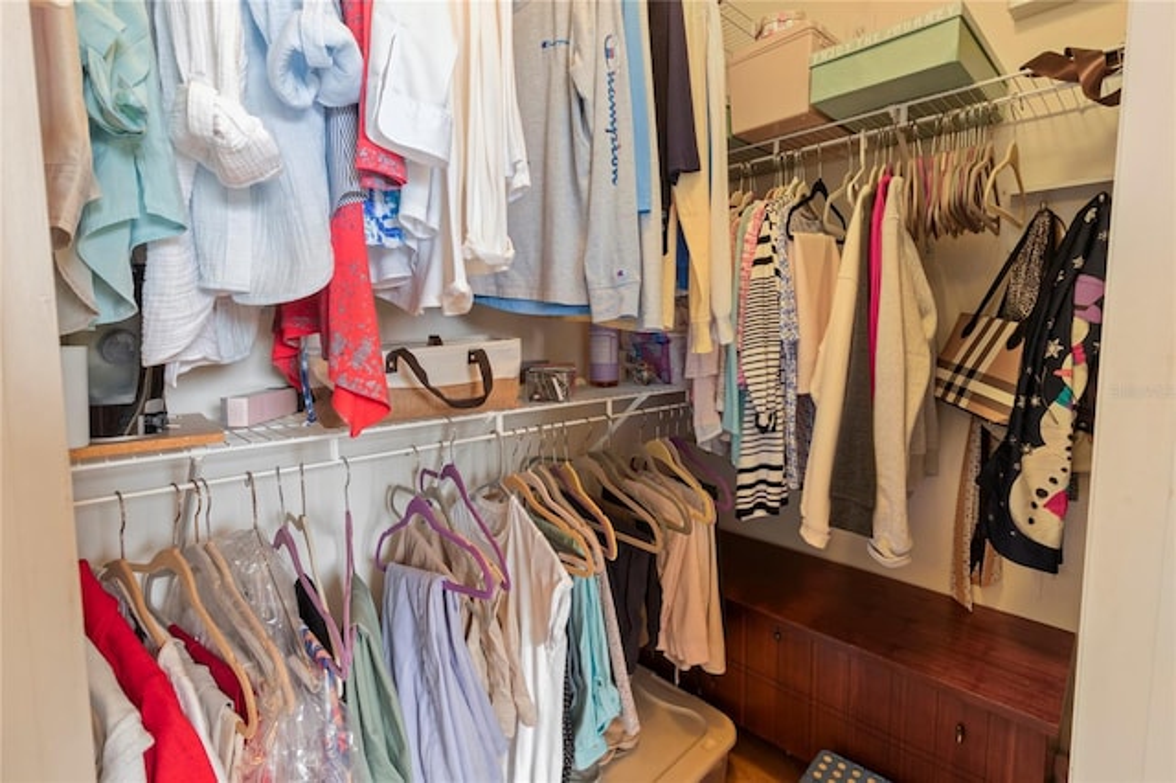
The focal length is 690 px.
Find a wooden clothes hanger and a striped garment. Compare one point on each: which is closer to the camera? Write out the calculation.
Wooden clothes hanger: pixel (193, 603), depth ~ 98.5 cm
Striped garment: pixel (761, 383), depth ~ 144.4 cm
Comparison: 98.5 < 144.4
Closer: wooden clothes hanger
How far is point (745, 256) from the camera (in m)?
1.46
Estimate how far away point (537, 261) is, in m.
1.23
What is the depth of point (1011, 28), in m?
1.51
